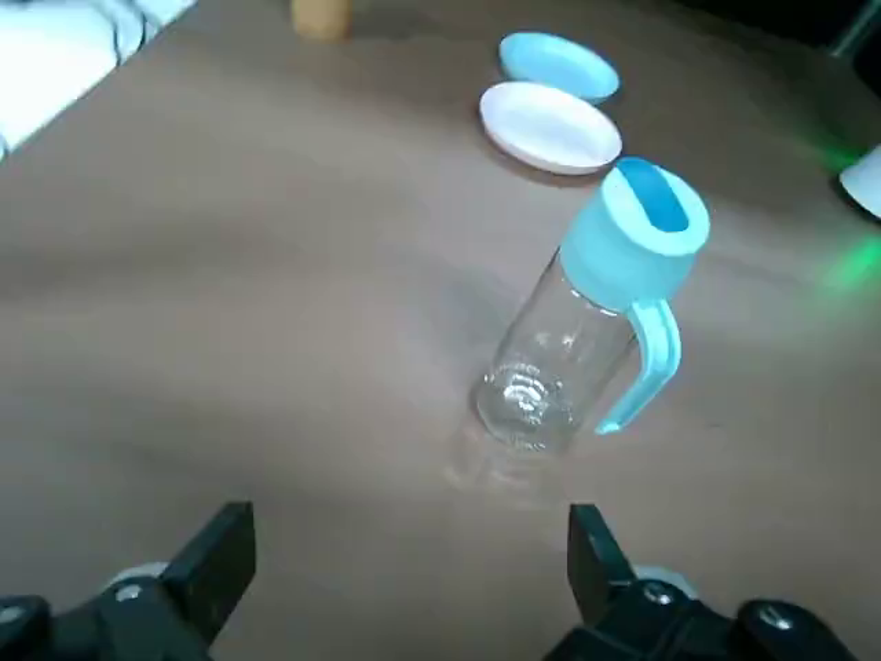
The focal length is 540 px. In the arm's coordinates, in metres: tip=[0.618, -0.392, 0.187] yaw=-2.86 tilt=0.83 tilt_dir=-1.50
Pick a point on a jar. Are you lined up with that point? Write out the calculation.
Jar: pixel (558, 357)
Where the gripper would land if it went straight down: (357, 631)
Gap right in the image ≈ 0.098 m
Gap up in the image ≈ 0.137 m
Image right, in the arm's axes = (cos(yaw), sin(yaw)) = (cos(-2.86), sin(-2.86)) = (-0.961, -0.278)
Image up, in the arm's axes = (-sin(yaw), cos(yaw)) = (0.278, -0.961)
Move = gap right × image right + gap up × image up = 0.098 × (-0.961, -0.278) + 0.137 × (0.278, -0.961) = (-0.056, -0.159) m
New position = tip + move = (0.618, -0.392) + (-0.056, -0.159) = (0.562, -0.551) m
Length of the move = √((-0.056)² + (-0.159)²) = 0.169 m
Lined up (within 0.02 m)? 0.169 ≥ 0.02, so no
